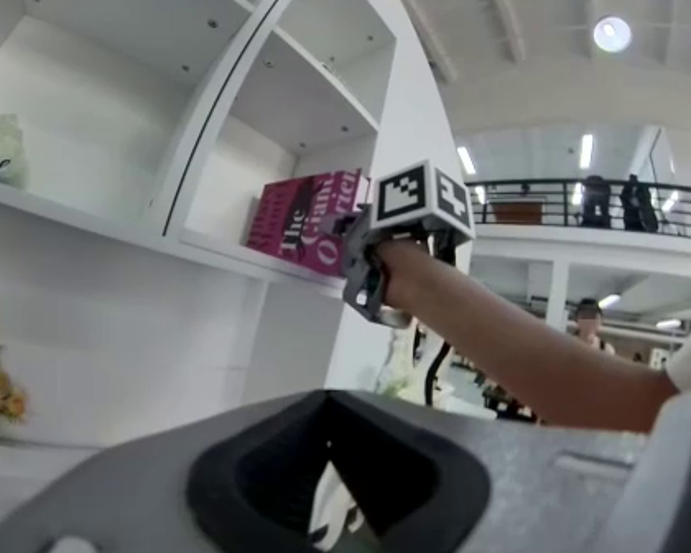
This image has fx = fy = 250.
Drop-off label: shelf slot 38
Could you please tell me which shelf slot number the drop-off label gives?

Slot 38.

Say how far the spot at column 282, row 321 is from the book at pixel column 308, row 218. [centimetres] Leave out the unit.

23.7

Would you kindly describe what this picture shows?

An arm wearing a gripper device with a marker cube reaches toward a pink book in a white shelving unit, inside a large room with an upper level behind a railing.

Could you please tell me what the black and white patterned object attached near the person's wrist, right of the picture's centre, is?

It is a cube with black and white square marker patterns on its faces.

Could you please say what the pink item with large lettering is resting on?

A white shelf.

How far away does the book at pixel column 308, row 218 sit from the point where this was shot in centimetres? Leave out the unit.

40.2

